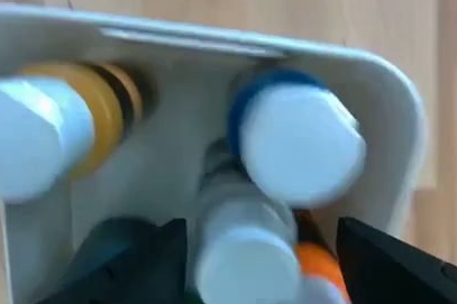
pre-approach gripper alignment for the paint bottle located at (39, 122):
54 mm left / 38 mm up
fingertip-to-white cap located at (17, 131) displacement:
59 mm left / 36 mm up / 17 mm back
